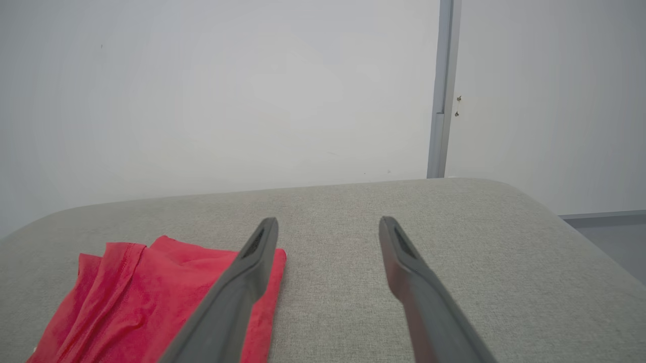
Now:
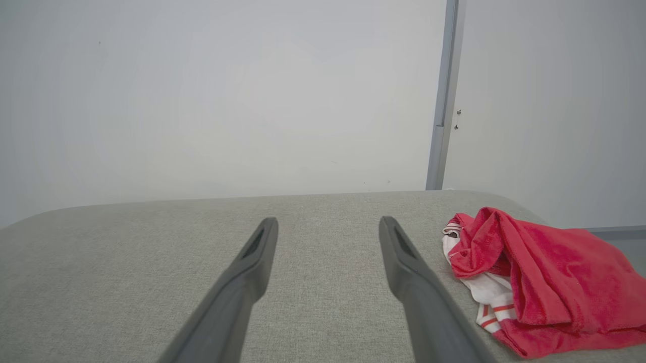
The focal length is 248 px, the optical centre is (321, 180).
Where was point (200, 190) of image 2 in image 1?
[205, 185]
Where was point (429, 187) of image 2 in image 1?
[430, 175]
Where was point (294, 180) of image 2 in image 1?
[296, 173]
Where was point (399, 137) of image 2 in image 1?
[399, 126]
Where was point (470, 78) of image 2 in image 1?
[469, 64]
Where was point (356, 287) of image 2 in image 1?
[347, 273]
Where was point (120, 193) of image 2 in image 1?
[130, 191]
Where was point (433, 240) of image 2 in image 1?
[426, 226]
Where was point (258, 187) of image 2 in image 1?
[261, 181]
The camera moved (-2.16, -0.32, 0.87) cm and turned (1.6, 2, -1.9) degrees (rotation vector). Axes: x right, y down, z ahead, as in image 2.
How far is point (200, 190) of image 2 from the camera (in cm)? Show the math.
Same point in image 1: (205, 185)
Lens distortion: small
Without the rotation = (205, 185) rotated by (-1.6, -2, 1.9) degrees = (194, 188)
Parallax in x = 194 - 200 = -6 px, too small to triangulate
Estimated depth ~ 70.3 cm
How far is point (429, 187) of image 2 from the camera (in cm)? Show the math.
Same point in image 1: (430, 175)
Lens distortion: small
Without the rotation = (430, 175) rotated by (-1.6, -2, 1.9) degrees = (420, 185)
Parallax in x = 420 - 429 = -9 px, too small to triangulate
Estimated depth ~ 70.2 cm
